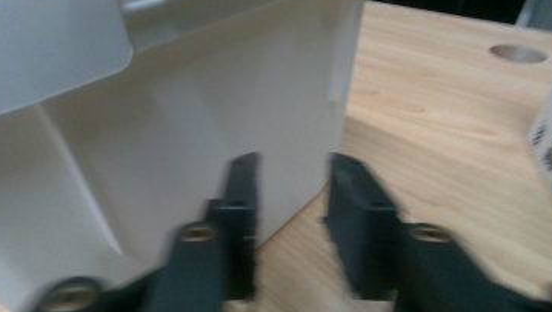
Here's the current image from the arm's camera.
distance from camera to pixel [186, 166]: 0.100 m
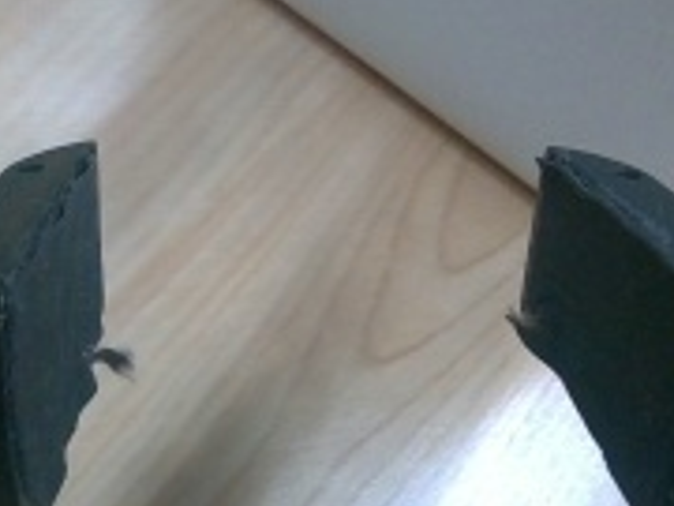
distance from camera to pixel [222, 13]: 0.191 m
